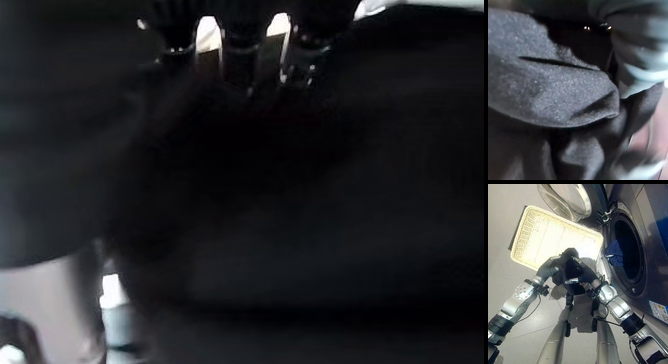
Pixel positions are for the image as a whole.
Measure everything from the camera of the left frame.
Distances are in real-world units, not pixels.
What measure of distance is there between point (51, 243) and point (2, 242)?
11 mm

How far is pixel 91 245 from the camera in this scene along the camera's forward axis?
9.0 cm

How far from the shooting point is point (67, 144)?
69 millimetres

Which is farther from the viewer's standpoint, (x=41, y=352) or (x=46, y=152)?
(x=41, y=352)

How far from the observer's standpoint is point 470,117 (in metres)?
0.141

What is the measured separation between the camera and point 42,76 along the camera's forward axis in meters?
0.058

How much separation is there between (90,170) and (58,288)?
0.041m

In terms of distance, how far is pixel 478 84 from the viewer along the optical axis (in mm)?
135

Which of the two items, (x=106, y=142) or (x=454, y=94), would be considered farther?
(x=454, y=94)

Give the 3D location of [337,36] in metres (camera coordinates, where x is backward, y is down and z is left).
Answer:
(-0.098, -0.037, -0.024)

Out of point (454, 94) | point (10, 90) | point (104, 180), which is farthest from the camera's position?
point (454, 94)

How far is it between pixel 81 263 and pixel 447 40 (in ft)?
0.489

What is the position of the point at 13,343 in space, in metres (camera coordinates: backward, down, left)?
(-0.098, 0.053, 0.074)

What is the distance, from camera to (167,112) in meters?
0.128

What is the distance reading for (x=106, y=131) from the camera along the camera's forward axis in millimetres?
72

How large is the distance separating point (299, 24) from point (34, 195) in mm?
76

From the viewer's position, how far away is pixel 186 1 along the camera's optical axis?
7.8 centimetres
